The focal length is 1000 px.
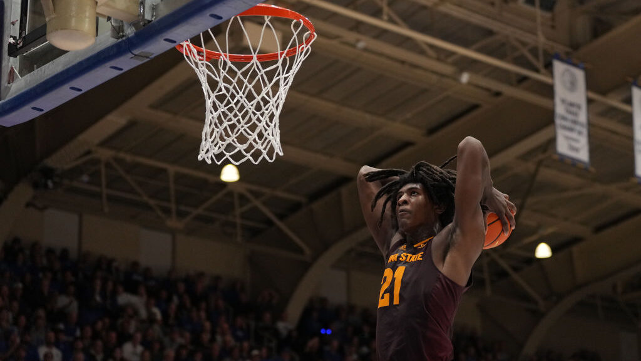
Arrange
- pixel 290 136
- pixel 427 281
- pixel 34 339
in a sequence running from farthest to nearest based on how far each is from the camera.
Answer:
pixel 290 136 > pixel 34 339 > pixel 427 281

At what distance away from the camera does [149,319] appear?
1672cm

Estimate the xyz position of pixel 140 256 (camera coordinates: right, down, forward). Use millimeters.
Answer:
(-3751, 1585, 20750)

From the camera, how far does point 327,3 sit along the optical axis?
45.1 ft

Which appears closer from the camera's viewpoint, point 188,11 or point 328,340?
point 188,11

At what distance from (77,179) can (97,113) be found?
180 inches

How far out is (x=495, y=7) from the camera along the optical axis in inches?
646

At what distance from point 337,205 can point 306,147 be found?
1.78 metres

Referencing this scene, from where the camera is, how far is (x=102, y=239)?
20219mm

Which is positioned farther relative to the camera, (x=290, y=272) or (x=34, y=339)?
(x=290, y=272)

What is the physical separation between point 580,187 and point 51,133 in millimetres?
11464

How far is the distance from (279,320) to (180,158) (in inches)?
159

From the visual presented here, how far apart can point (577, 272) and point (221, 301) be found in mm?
9446

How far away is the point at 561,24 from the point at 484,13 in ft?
5.42

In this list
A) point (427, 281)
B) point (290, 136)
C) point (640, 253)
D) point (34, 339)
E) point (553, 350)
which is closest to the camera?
point (427, 281)

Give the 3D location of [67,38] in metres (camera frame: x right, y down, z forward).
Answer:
(-1.36, -0.76, 5.34)

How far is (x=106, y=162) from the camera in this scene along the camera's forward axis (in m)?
19.2

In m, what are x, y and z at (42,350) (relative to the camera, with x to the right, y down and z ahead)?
(-4.00, 2.44, 14.30)

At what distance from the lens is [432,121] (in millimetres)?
18750

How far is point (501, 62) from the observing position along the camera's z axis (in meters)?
15.4

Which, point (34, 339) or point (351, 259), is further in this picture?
point (351, 259)

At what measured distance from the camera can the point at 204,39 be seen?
11.8 metres

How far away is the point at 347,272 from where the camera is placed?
2417 cm
